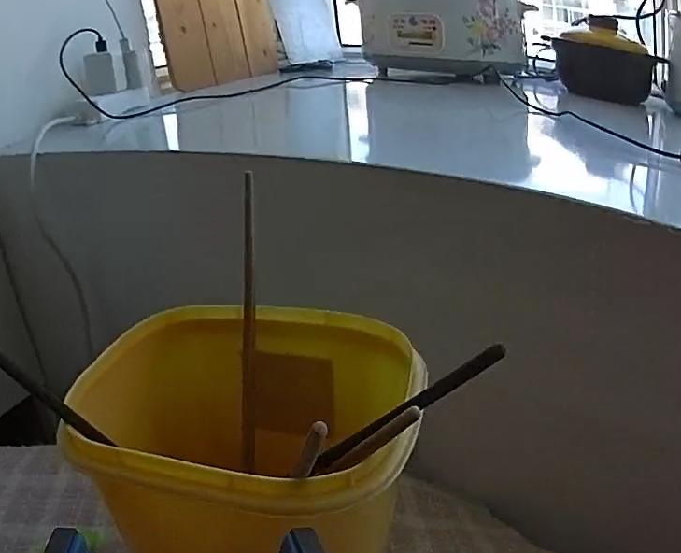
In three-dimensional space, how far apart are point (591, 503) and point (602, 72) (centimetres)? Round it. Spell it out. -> Sixty-one centimetres.
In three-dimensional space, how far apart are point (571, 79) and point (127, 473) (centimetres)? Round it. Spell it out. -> Eighty-one centimetres.
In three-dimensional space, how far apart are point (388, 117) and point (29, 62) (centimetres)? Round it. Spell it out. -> Forty-one centimetres.
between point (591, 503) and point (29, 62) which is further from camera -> Point (29, 62).
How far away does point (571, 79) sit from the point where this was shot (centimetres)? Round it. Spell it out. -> Seventy-seven centimetres.
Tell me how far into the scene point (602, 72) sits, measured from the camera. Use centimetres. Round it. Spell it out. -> Seventy-three centimetres.
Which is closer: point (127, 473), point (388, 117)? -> Point (127, 473).
